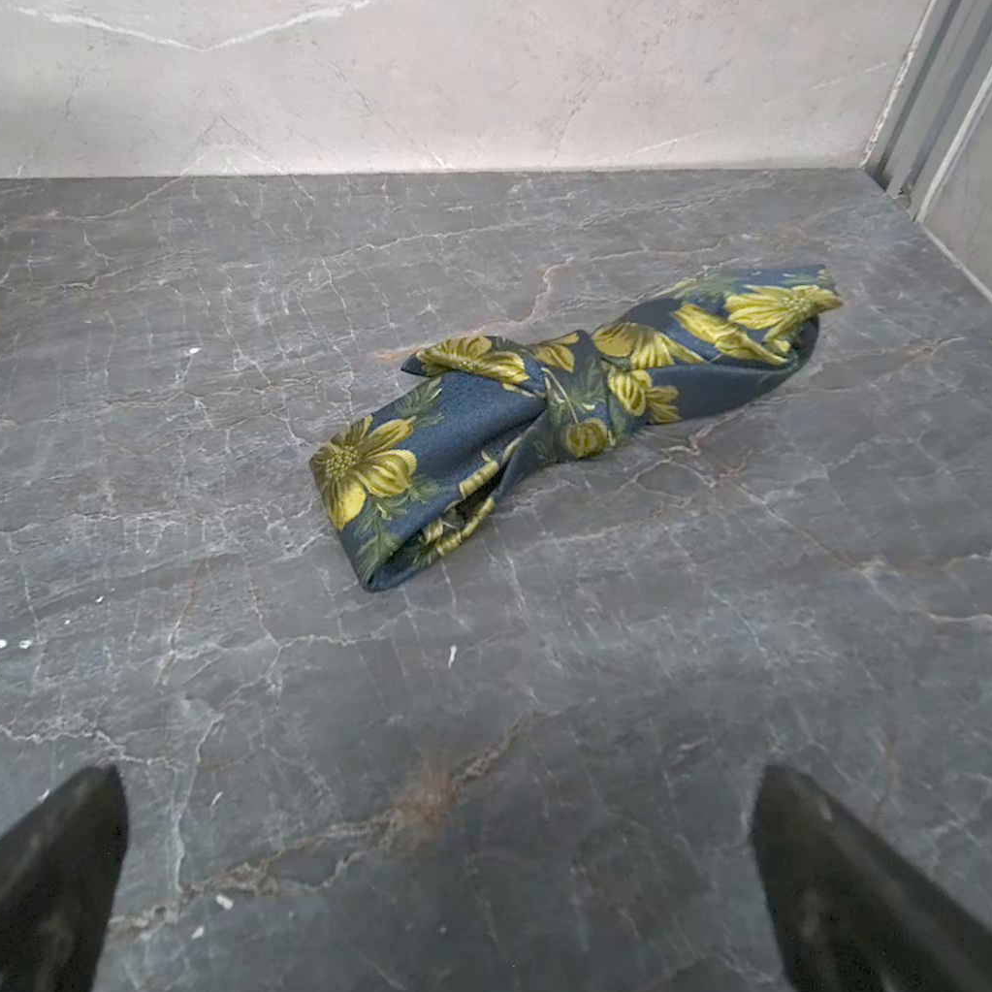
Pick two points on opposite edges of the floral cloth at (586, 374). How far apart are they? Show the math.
True size ≈ 18.3 cm
Edges: (327, 510), (788, 269)
Size in the image = sqrt((788 - 327)^2 + (510 - 269)^2) = 520 px
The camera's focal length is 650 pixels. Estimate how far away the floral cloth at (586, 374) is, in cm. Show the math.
Depth = focal length * true size / size in the image = 650 * 18.3 / 520 = 22.9 cm
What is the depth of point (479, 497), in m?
0.21
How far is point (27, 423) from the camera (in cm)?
25.8
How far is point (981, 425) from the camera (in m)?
0.25
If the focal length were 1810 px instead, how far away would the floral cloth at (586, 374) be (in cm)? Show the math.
Depth = focal length * true size / size in the image = 1810 * 18.3 / 520 = 63.7 cm
